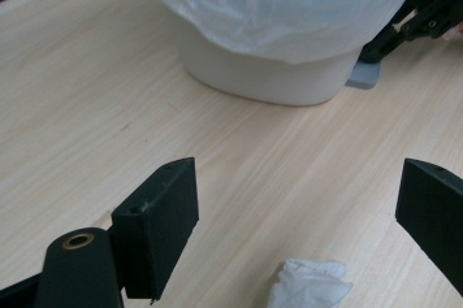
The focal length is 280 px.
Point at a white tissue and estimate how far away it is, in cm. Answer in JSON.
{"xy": [310, 290], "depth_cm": 18.9}
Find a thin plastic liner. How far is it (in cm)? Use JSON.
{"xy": [294, 31], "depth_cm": 16.1}
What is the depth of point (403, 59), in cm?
32.4
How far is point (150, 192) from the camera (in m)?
0.074
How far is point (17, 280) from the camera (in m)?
0.197
